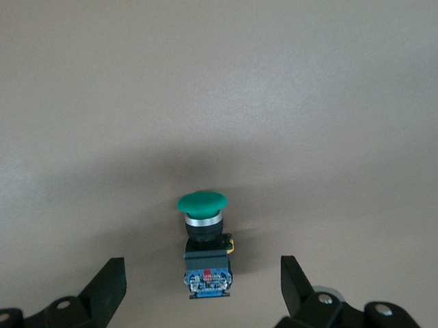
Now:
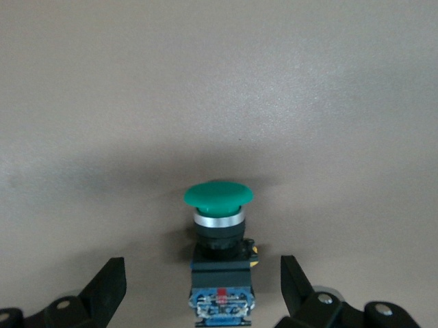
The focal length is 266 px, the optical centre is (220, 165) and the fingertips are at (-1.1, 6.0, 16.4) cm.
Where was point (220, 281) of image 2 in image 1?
[205, 264]
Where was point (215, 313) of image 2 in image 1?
[203, 288]
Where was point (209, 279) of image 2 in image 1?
[198, 264]
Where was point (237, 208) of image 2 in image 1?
[216, 211]
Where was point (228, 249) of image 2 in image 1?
[210, 241]
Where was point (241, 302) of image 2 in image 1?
[222, 279]
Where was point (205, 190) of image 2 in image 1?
[192, 199]
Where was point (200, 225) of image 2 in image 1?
[189, 224]
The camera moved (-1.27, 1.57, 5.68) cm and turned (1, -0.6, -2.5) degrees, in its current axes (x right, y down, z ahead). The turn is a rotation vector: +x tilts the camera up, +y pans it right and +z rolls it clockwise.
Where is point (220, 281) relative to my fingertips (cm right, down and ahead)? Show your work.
Match in image 1: (205, 264)
Lens distortion: small
Corrected for the turn = (205, 264) rotated by (-1, 0.6, 2.5) degrees = (203, 269)
Disparity in x = 203 - 220 = -17 px
Pixels from centre = 203 - 220 = -17 px
Depth = (focal length * move right - pixels from centre * move ahead) / disparity = (266 * (-1.27) - (-17) * 5.68) / (-17) = (-337.82 - (-96.56)) / (-17) = -241.26 / (-17) = 14.2 cm
Right of the camera = (x - centre x) * depth / focal length = (220 - 220) * 14.2 / 266 = 0.0 cm
Down from the camera = (y - centre y) * depth / focal length = (281 - 165) * 14.2 / 266 = 6.2 cm
Offset = (right, down, depth) - fingertips = (0.0, 6.2, 14.2) - (-1.1, 6.0, 16.4) = (1.1, 0.2, -2.2) cm
If I closed now, would that point be between the fingertips? yes
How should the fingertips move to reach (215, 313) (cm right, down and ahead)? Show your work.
Match in image 1: (203, 288)
Lens distortion: small
Corrected for the turn = (203, 288) rotated by (-1, 0.6, 2.5) degrees = (200, 293)
Disparity in y = 293 - 313 = -20 px
Pixels from centre = 293 - 165 = 128 px
Depth = (focal length * move down - pixels from centre * move ahead) / disparity = (266 * 1.57 - 128 * 5.68) / (-20) = (417.62 - 727.04) / (-20) = -309.42 / (-20) = 15.5 cm
Right of the camera = (x - centre x) * depth / focal length = (215 - 220) * 15.5 / 266 = -0.3 cm
Down from the camera = (y - centre y) * depth / focal length = (313 - 165) * 15.5 / 266 = 8.6 cm
Offset = (right, down, depth) - fingertips = (-0.3, 8.6, 15.5) - (-1.1, 6.0, 16.4) = (0.8, 2.6, -0.9) cm
If I closed now, would that point be between the fingertips? no
